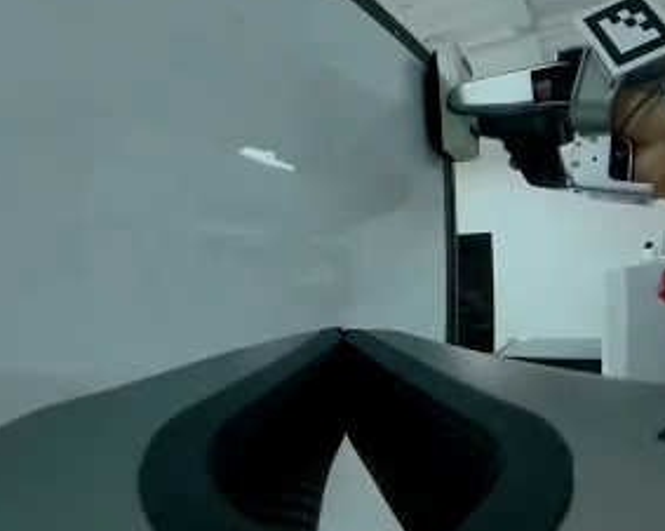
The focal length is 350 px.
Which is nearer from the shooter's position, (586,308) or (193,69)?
(193,69)

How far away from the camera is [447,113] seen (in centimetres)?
29.7

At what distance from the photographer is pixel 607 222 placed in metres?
2.321

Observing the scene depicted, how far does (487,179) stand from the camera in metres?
3.008

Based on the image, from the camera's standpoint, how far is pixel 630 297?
6.219 feet

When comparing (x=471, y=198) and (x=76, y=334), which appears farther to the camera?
(x=471, y=198)

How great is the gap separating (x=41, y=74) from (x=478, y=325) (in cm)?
205.8

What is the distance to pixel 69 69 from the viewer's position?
0.119 metres

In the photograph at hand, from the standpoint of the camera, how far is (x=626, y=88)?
0.610 ft

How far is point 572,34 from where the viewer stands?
1.668 metres

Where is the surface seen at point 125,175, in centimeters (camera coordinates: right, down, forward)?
(-9.3, -3.5, 14.5)

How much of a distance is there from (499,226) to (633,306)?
1.264 m

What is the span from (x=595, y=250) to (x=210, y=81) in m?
3.000

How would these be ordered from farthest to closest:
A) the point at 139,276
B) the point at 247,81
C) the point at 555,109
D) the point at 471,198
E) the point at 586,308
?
the point at 471,198 > the point at 586,308 > the point at 555,109 > the point at 247,81 > the point at 139,276

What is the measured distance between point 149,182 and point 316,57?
0.148m

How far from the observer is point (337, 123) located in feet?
0.781

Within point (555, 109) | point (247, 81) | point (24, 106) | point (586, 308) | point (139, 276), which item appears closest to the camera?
point (24, 106)

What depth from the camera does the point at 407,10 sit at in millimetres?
1652

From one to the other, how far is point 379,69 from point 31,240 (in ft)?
0.898

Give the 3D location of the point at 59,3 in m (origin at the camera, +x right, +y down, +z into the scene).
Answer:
(-0.128, -0.105, 0.108)

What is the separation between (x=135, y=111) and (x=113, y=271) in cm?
7.3

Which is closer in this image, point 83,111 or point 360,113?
point 83,111

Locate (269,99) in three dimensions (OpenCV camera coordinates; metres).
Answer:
(-0.040, -0.098, 0.197)
